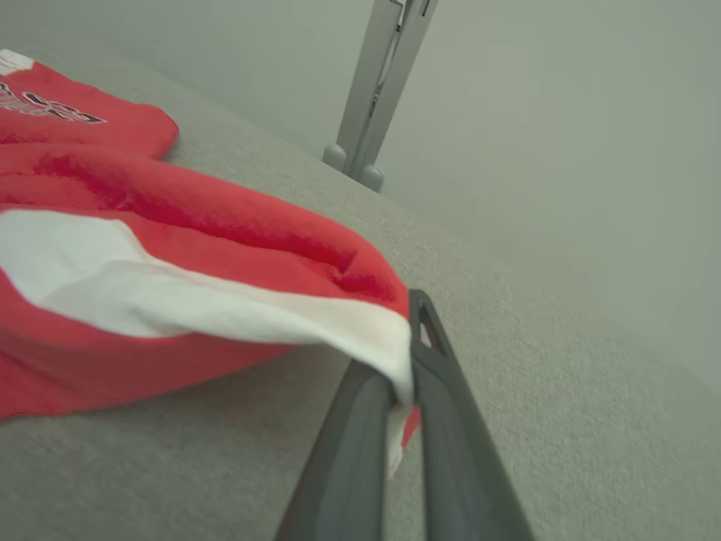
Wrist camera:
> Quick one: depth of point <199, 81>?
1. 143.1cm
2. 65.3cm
2
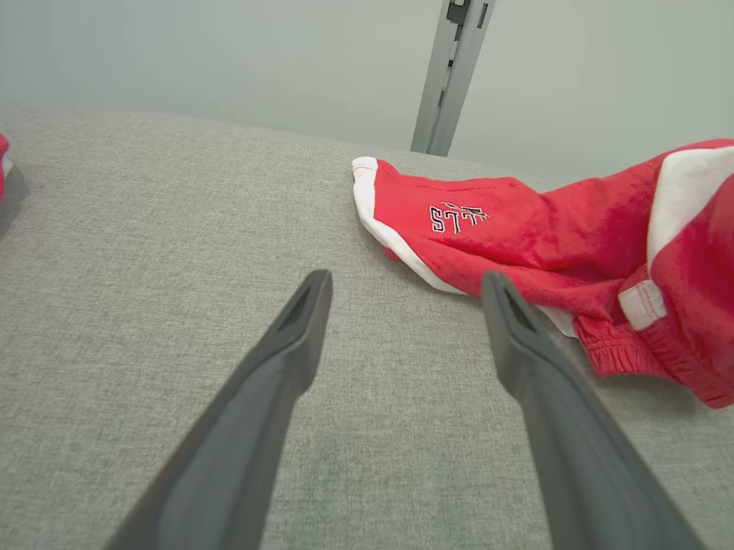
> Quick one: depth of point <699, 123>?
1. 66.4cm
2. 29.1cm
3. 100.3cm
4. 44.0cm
1
